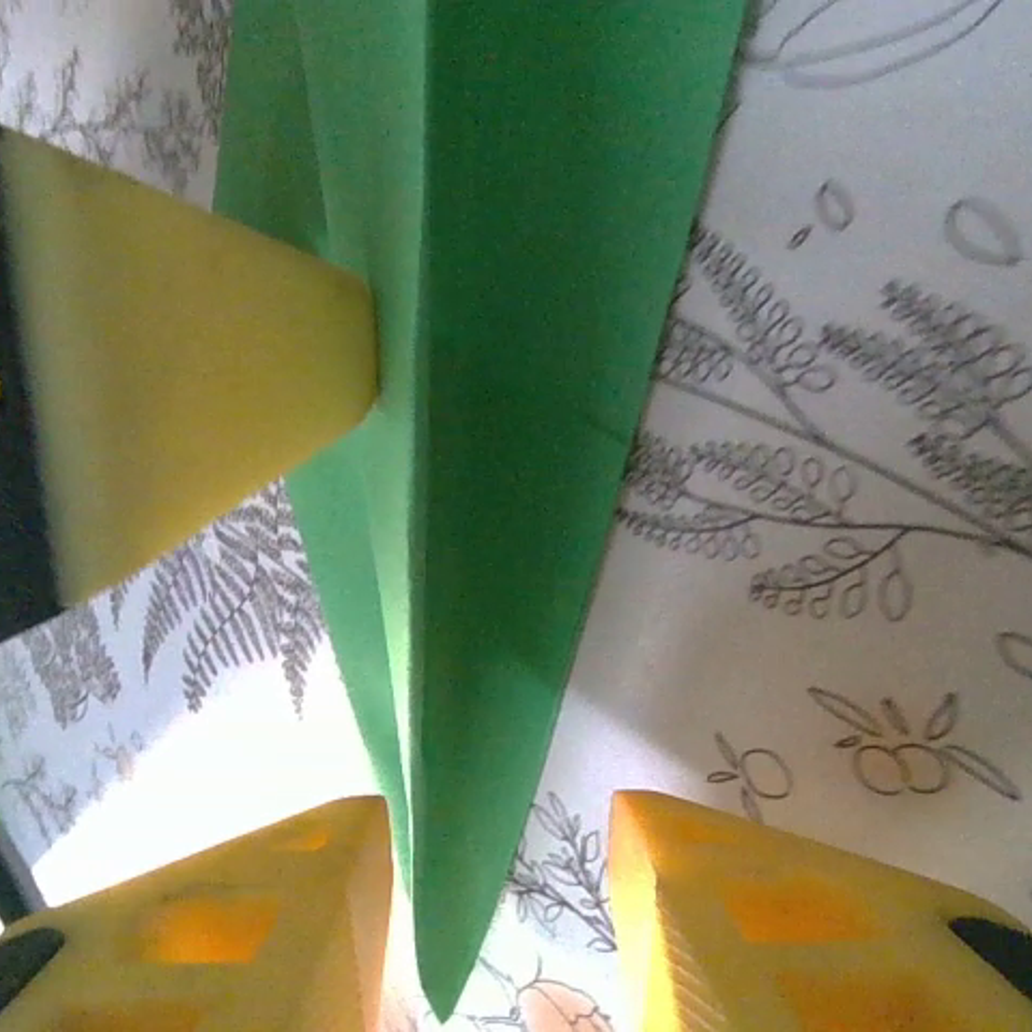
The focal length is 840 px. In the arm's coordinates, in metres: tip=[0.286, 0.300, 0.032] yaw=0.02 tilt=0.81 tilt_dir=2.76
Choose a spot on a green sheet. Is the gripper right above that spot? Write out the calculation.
Green sheet: at (495, 160)
Going straight down, the gripper lands at: (609, 773)
Error right in the image ≈ -0.008 m
Error up in the image ≈ 0.075 m
Image right, in the arm's axes = (cos(yaw), sin(yaw)) = (cos(0.02), sin(0.02)) = (1.000, 0.020)
Image up, in the arm's axes = (-sin(yaw), cos(yaw)) = (-0.020, 1.000)
Move = error right × image right + error up × image up = -0.008 × (1.000, 0.020) + 0.075 × (-0.020, 1.000) = (-0.009, 0.075) m
Goal = tip + move = (0.286, 0.300) + (-0.009, 0.075) = (0.277, 0.375) m
Length of the move = √((-0.009)² + 0.075²) = 0.076 m
Lined up (within 0.02 m)? 0.076 ≥ 0.02, so no
